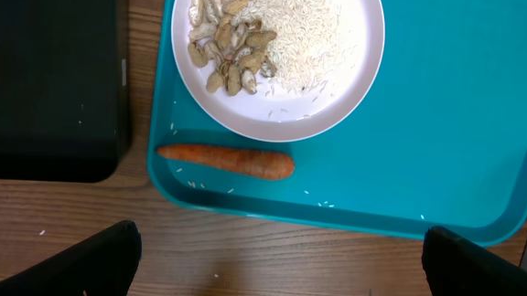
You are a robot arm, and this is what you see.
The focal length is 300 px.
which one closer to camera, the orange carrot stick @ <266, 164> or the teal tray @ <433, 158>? orange carrot stick
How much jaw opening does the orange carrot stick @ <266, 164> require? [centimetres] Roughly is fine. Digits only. 2
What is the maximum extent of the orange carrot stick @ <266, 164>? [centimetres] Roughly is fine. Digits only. 13
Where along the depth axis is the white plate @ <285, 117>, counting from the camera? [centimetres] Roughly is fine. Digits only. 29
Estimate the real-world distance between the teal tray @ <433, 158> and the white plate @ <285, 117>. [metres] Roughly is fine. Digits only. 0.17
